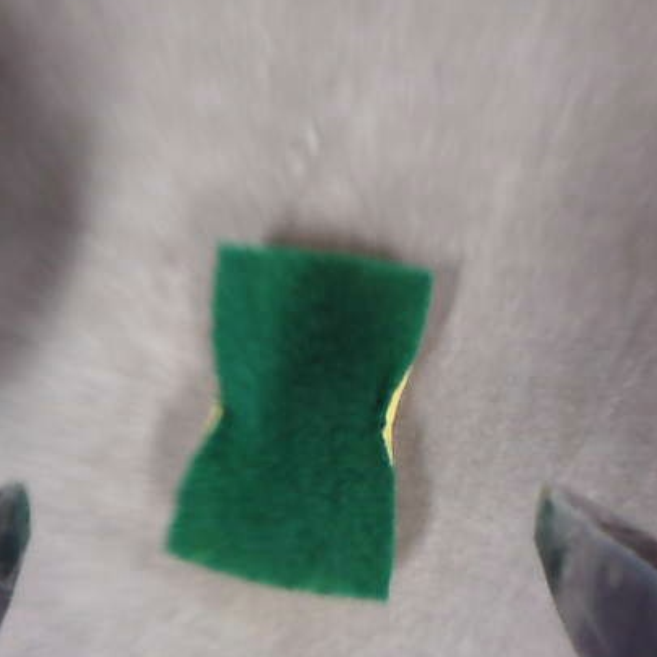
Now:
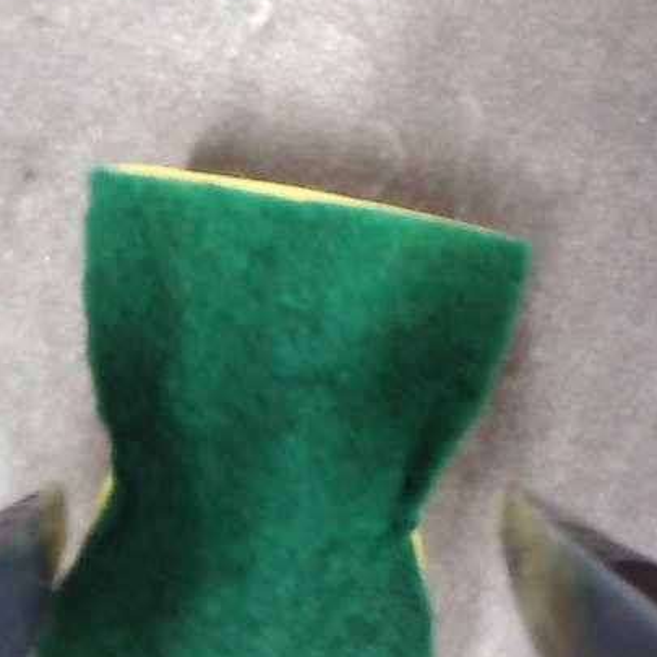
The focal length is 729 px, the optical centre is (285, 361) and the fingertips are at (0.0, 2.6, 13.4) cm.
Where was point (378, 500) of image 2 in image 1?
[363, 408]
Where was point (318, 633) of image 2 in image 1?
[330, 472]
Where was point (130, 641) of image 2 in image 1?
[229, 482]
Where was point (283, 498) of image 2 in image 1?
[312, 398]
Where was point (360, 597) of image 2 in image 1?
[354, 458]
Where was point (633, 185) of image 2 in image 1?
[503, 255]
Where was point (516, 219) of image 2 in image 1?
[439, 274]
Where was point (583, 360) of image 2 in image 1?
[482, 350]
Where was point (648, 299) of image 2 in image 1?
[517, 316]
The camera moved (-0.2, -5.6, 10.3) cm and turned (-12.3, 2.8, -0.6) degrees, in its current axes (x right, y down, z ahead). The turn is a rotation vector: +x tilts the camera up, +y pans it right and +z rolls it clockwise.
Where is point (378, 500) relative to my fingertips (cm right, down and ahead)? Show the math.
Same point in image 1: (363, 408)
Lens distortion: small
Corrected for the turn = (363, 408) rotated by (12.3, -2.8, 0.6) degrees = (328, 251)
Disparity in y = 251 − 500 = -249 px
Pixels from centre = 251 − 361 = -110 px
Depth = (focal length × move down − pixels from centre × move ahead) ÷ disparity = (729 × (-5.6) − (-110) × 10.3) ÷ (-249) = (-4082.4 − (-1133)) ÷ (-249) = -2949.4 ÷ (-249) = 11.8 cm
Right of the camera = (x − centre x) × depth ÷ focal length = (378 − 285) × 11.8 ÷ 729 = 1.5 cm
Down from the camera = (y − centre y) × depth ÷ focal length = (500 − 361) × 11.8 ÷ 729 = 2.2 cm
Offset = (right, down, depth) − fingertips = (1.5, 2.2, 11.8) − (0.0, 2.6, 13.4) = (1.5, -0.4, -1.6) cm
Between the fingers? yes
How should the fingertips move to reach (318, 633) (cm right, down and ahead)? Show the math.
Same point in image 1: (330, 472)
Lens distortion: small
Corrected for the turn = (330, 472) rotated by (12.3, -2.8, 0.6) degrees = (294, 315)
Disparity in y = 315 − 633 = -318 px
Pixels from centre = 315 − 361 = -46 px
Depth = (focal length × move down − pixels from centre × move ahead) ÷ disparity = (729 × (-5.6) − (-46) × 10.3) ÷ (-318) = (-4082.4 − (-473.8)) ÷ (-318) = -3608.6 ÷ (-318) = 11.3 cm
Right of the camera = (x − centre x) × depth ÷ focal length = (318 − 285) × 11.3 ÷ 729 = 0.5 cm
Down from the camera = (y − centre y) × depth ÷ focal length = (633 − 361) × 11.3 ÷ 729 = 4.2 cm
Offset = (right, down, depth) − fingertips = (0.5, 4.2, 11.3) − (0.0, 2.6, 13.4) = (0.5, 1.6, -2.1) cm
Between the fingers? yes
